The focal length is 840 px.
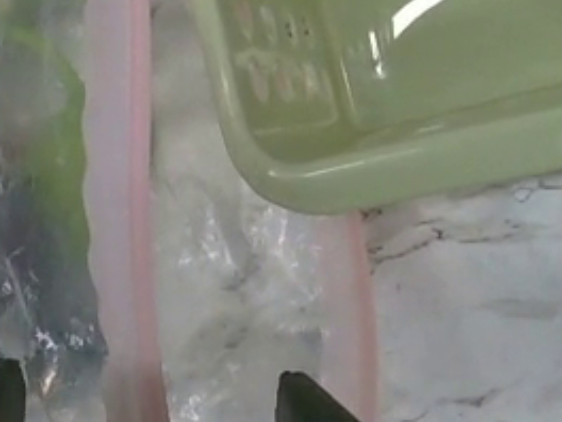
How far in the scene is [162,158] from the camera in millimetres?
263

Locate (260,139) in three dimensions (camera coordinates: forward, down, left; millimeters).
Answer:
(170, -14, 4)

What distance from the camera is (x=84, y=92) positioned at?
153 mm

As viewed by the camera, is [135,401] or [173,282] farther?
[173,282]

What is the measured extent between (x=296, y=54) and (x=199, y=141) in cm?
6.1

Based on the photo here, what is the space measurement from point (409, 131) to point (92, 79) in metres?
0.103

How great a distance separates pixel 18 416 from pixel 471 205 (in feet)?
0.484

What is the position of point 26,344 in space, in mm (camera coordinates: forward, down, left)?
(142, 23, 45)

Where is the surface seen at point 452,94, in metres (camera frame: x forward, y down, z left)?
(0.235, -0.031, -0.045)

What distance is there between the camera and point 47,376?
137 mm

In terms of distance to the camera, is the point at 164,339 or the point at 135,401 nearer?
the point at 135,401

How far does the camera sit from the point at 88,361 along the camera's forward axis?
0.132m

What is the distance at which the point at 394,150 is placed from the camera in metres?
0.161

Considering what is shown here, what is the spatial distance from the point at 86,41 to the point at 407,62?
4.14 inches

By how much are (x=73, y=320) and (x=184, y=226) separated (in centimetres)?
12.8

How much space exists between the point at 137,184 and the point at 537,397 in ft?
0.502

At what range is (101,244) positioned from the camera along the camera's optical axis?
0.444ft

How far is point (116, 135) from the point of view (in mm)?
144

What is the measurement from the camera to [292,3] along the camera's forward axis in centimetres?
21.5

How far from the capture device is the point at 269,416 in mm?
263
